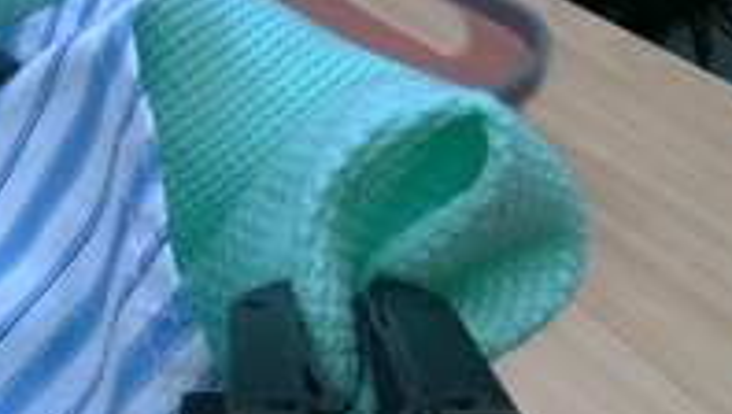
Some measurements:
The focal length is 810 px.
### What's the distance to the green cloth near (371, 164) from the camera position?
It's 94 mm away.

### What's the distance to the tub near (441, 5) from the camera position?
It's 400 mm away.

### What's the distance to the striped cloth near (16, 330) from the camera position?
It's 104 mm away.

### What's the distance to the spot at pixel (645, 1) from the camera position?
It's 1608 mm away.

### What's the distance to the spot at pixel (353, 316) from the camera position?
It's 92 mm away.

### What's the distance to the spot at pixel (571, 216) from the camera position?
It's 103 mm away.

